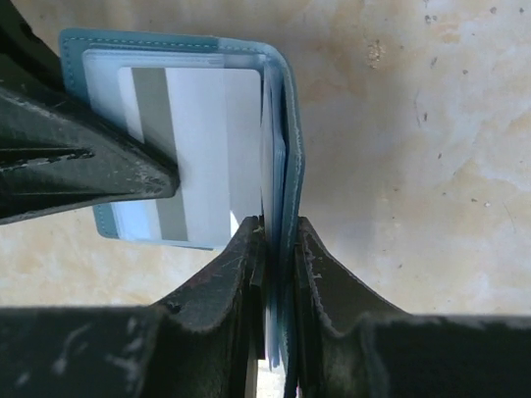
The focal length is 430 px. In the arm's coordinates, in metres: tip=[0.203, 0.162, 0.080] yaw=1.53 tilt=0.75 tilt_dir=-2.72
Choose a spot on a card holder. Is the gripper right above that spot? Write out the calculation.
Card holder: at (292, 124)
Where the gripper would land: (333, 180)
Error right in the picture ≈ 0.010 m (measured in the arm's xy plane; from this camera angle, the point appears left of the landing spot)
Error up in the picture ≈ 0.037 m
Picture right, in the arm's axes = (cos(yaw), sin(yaw)) = (cos(1.53), sin(1.53)) = (0.041, 0.999)
Picture up, in the arm's axes = (-sin(yaw), cos(yaw)) = (-0.999, 0.041)
Move = error right × picture right + error up × picture up = 0.010 × (0.041, 0.999) + 0.037 × (-0.999, 0.041) = (-0.037, 0.012) m
Target = tip + move = (0.203, 0.162) + (-0.037, 0.012) = (0.166, 0.174) m
Length of the move = √((-0.037)² + 0.012²) = 0.039 m
Lined up (within 0.02 m)? 0.039 ≥ 0.02, so no
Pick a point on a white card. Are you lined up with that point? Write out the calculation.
White card: at (208, 138)
Where the gripper would land: (333, 180)
Error right in the picture ≈ -0.038 m
Error up in the picture ≈ 0.026 m
Picture right, in the arm's axes = (cos(yaw), sin(yaw)) = (cos(1.53), sin(1.53)) = (0.041, 0.999)
Picture up, in the arm's axes = (-sin(yaw), cos(yaw)) = (-0.999, 0.041)
Move = error right × picture right + error up × picture up = -0.038 × (0.041, 0.999) + 0.026 × (-0.999, 0.041) = (-0.028, -0.037) m
Target = tip + move = (0.203, 0.162) + (-0.028, -0.037) = (0.175, 0.125) m
Length of the move = √((-0.028)² + (-0.037)²) = 0.046 m
Lined up (within 0.02 m)? 0.046 ≥ 0.02, so no
